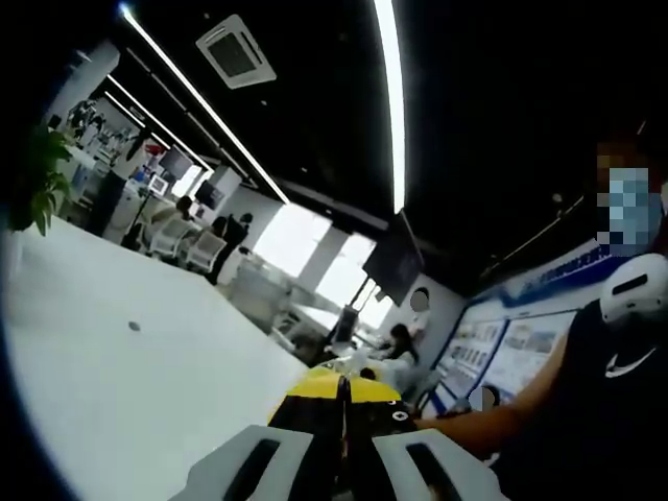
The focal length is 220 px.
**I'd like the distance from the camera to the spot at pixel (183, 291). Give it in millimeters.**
Depth: 791mm.

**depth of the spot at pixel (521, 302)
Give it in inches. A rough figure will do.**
Its depth is about 79in.

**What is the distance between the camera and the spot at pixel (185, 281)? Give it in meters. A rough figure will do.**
0.90m.

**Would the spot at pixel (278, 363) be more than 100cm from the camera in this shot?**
No

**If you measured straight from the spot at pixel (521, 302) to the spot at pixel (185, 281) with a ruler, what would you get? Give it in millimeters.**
That's roughly 3112mm.

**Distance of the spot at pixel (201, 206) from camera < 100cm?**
No

